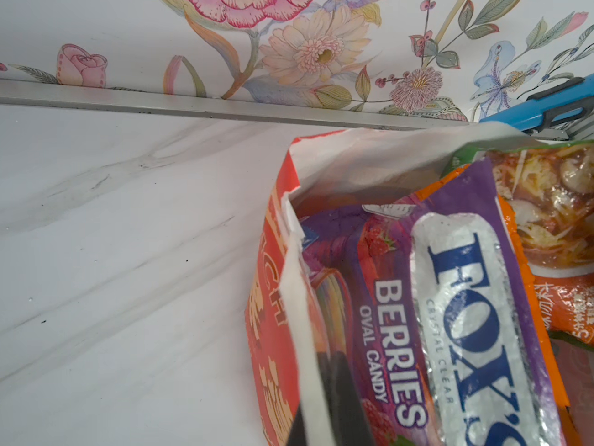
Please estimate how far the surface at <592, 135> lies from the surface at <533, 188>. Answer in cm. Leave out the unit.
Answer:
74.3
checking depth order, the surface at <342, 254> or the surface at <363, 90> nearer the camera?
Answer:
surface at <342, 254>
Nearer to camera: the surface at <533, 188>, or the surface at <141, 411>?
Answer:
surface at <533, 188>
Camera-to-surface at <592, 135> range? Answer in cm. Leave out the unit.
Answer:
61.4
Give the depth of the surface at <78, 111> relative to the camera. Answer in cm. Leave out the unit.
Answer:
36.0
